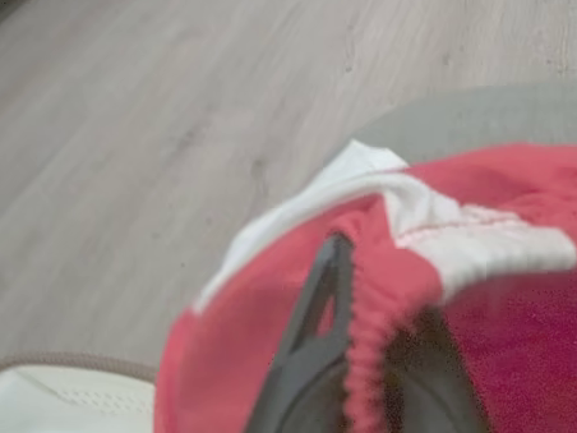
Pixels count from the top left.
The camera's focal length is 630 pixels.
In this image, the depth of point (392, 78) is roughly 102.3cm.
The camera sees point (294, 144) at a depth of 98.5cm.
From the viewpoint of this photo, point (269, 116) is 106.0cm away.
